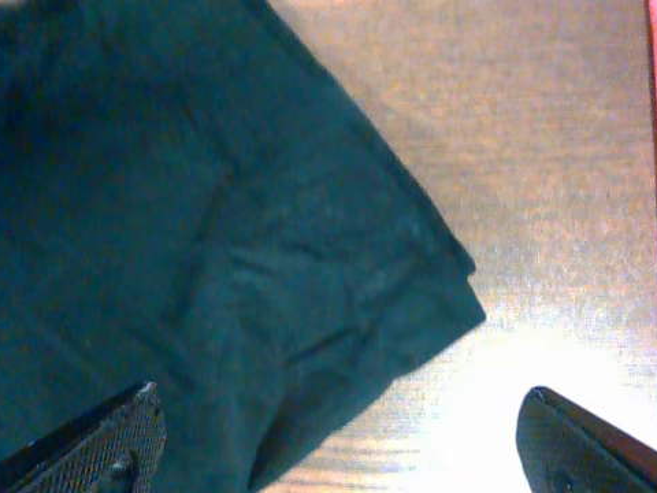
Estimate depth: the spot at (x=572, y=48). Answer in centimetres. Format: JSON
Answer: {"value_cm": 24.3}
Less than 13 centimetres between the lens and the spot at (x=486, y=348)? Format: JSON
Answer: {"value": false}
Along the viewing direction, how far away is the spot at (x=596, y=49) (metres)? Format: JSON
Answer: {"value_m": 0.242}
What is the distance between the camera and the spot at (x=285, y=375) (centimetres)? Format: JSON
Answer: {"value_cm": 25.2}
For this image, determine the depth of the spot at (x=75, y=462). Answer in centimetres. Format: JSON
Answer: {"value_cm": 6.6}
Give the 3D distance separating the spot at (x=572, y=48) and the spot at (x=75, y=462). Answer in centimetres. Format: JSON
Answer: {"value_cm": 28.6}
